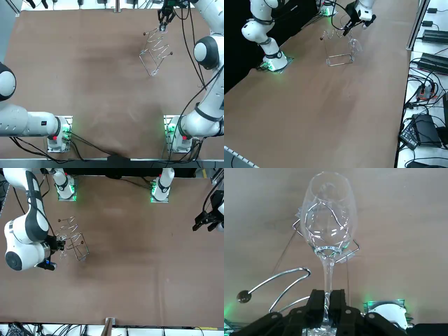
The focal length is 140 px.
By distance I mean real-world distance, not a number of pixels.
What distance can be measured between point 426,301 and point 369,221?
0.539m

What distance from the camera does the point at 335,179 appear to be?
0.315 meters

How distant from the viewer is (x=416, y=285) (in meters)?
0.575

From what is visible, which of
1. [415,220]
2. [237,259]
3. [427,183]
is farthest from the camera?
[237,259]

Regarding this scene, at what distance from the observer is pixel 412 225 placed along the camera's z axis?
0.397 meters

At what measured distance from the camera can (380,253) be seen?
18.32 inches

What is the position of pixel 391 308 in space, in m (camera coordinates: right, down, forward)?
(0.261, 0.263, 0.646)

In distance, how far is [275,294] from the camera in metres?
0.646

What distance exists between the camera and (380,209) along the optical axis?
1.209 ft

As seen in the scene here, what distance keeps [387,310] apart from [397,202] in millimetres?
504

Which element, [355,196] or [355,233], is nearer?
[355,196]

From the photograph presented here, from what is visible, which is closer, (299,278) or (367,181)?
(367,181)

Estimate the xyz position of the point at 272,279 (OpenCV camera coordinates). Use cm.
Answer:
(-27.4, 11.0, 57.1)

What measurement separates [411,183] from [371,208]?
0.349 ft

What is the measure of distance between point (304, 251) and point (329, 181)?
245mm

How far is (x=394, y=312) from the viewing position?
63.4cm

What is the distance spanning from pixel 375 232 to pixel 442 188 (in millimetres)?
190

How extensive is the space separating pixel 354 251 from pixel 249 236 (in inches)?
13.65

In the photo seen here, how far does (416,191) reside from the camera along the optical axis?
336 mm

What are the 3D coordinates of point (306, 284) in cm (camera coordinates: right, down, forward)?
(-13.4, 13.5, 59.1)

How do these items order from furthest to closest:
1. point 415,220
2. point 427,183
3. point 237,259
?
point 237,259 > point 415,220 > point 427,183

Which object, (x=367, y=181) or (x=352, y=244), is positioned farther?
(x=352, y=244)

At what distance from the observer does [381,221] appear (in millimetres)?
391
